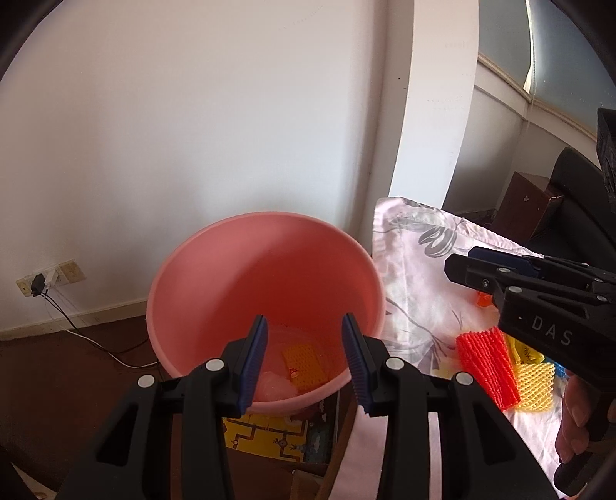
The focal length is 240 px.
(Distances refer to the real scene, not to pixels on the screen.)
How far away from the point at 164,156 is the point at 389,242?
0.514m

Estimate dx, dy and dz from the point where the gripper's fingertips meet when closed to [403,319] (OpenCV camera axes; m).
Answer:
(0.097, 0.024, 0.085)

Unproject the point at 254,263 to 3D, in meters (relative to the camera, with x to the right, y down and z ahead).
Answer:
(-0.069, 0.004, 0.312)

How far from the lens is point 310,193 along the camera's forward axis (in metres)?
0.667

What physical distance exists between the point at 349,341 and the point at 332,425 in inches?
11.72

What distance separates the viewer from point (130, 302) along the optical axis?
68.0cm

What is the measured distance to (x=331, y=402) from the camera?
332 mm

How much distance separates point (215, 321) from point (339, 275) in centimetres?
17.6

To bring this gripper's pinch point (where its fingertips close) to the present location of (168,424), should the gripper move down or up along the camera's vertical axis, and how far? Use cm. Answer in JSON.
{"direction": "down", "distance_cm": 2.3}

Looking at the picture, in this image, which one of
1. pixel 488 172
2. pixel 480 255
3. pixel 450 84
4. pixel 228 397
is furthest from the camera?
pixel 488 172

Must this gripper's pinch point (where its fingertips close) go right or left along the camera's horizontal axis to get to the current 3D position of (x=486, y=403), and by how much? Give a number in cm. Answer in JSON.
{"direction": "right", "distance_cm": 5.9}

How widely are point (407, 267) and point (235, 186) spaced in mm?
474

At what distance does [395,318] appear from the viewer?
0.701 feet

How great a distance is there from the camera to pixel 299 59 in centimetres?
39.3

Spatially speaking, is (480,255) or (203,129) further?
(203,129)

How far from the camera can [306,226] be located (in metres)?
0.277

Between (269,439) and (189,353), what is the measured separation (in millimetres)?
201

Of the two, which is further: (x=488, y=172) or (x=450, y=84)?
(x=488, y=172)

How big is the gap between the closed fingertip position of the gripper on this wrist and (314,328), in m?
0.239

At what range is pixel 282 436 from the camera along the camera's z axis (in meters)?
0.289

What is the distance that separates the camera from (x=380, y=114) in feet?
1.765

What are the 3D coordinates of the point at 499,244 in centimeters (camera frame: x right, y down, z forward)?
(33.6, -2.8, 31.0)

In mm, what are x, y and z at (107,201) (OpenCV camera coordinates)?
(-516, -154, 442)

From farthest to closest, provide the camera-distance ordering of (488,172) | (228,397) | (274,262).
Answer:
1. (488,172)
2. (274,262)
3. (228,397)

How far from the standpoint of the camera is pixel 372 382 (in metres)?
0.072

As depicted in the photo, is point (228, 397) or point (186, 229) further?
point (186, 229)

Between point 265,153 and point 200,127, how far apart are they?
0.177 m
